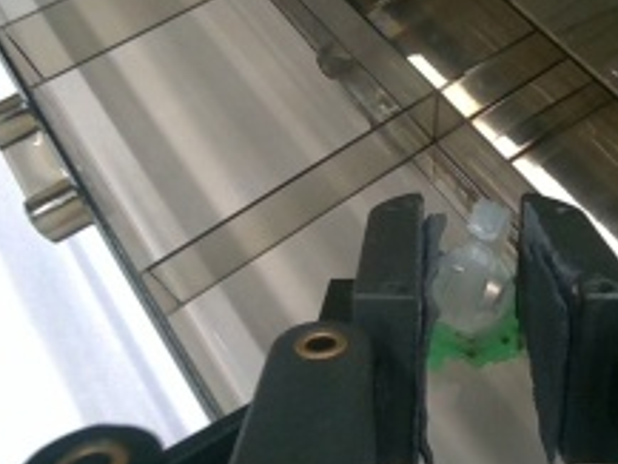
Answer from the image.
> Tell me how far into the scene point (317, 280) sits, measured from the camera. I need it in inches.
That's 6 in.
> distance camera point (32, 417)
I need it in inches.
It's roughly 6 in from the lens.
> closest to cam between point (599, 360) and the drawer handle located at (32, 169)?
That's point (599, 360).
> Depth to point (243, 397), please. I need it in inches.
Approximately 6 in.
